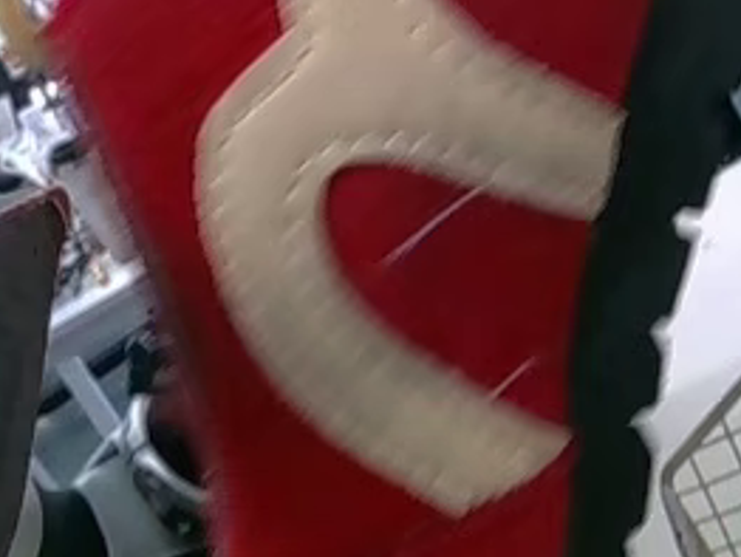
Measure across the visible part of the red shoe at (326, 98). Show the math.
Real span ≈ 6.4 cm
Endpoints: (78, 89), (716, 114)
Span in the image = √((716 - 78)² + (114 - 89)²) = 638 px
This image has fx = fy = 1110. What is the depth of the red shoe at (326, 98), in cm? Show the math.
Depth = focal length × real span / span in the image = 1110 × 6.4 / 638 = 11.1 cm
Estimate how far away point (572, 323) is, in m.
0.113
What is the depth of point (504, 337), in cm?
11.2
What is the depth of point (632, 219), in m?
0.112
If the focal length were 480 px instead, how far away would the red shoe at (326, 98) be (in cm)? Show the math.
Depth = focal length × real span / span in the image = 480 × 6.4 / 638 = 4.8 cm
